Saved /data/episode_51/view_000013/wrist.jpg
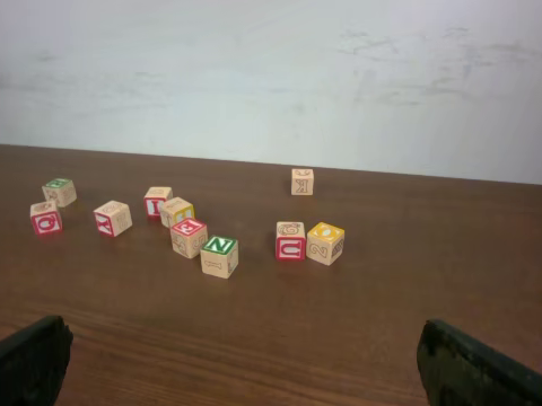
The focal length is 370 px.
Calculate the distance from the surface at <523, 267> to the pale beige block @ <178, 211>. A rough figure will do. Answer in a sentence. From the surface at <523, 267> to the pale beige block @ <178, 211> it is 38 cm.
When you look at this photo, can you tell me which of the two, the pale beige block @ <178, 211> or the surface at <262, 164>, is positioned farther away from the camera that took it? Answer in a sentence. Given the pale beige block @ <178, 211> and the surface at <262, 164>, the farther one from the lens is the surface at <262, 164>.
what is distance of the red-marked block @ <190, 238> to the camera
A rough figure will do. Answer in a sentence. Along the camera's viewing axis, the red-marked block @ <190, 238> is 39 cm out.
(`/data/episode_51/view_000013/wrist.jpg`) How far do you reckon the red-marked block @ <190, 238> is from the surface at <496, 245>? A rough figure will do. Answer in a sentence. The real-world distance between the red-marked block @ <190, 238> and the surface at <496, 245> is approximately 35 cm.
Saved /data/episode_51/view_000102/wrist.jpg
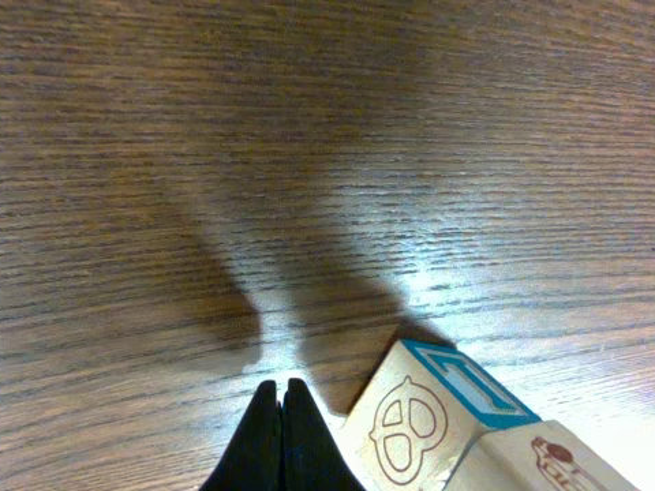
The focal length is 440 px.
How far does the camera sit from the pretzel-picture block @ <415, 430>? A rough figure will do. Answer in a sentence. The range from the camera to the pretzel-picture block @ <415, 430> is 10 cm.
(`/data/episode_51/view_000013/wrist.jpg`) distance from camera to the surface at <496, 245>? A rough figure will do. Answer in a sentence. The range from the camera to the surface at <496, 245> is 44 cm.
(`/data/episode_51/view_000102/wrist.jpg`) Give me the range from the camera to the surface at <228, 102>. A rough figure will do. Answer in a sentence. From the look of it, the surface at <228, 102> is 8 cm from the camera.
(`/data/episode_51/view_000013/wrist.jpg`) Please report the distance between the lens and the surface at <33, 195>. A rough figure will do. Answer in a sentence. Looking through the camera, the surface at <33, 195> is about 52 cm away.
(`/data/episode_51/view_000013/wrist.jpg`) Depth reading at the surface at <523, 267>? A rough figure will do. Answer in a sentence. The picture puts the surface at <523, 267> at a depth of 40 cm.
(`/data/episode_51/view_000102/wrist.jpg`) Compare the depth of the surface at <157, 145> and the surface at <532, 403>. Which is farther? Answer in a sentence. Comparing the surface at <157, 145> with the surface at <532, 403>, the object at greater depth is the surface at <532, 403>.
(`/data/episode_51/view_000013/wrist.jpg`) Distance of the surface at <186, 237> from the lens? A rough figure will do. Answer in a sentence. From where the picture was taken, the surface at <186, 237> is about 39 cm away.
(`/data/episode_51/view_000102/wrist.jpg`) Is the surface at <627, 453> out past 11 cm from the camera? Yes
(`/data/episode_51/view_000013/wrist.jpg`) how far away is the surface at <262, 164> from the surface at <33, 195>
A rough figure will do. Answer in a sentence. From the surface at <33, 195> to the surface at <262, 164> it is 37 cm.
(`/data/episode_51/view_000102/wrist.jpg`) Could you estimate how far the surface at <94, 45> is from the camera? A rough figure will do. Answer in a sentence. Measured from the camera, the surface at <94, 45> is 6 cm away.
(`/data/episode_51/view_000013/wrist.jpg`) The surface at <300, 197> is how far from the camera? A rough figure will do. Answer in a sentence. The surface at <300, 197> has a depth from the camera of 53 cm.
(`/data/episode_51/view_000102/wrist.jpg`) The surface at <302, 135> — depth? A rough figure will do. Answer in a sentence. Looking through the camera, the surface at <302, 135> is about 8 cm away.
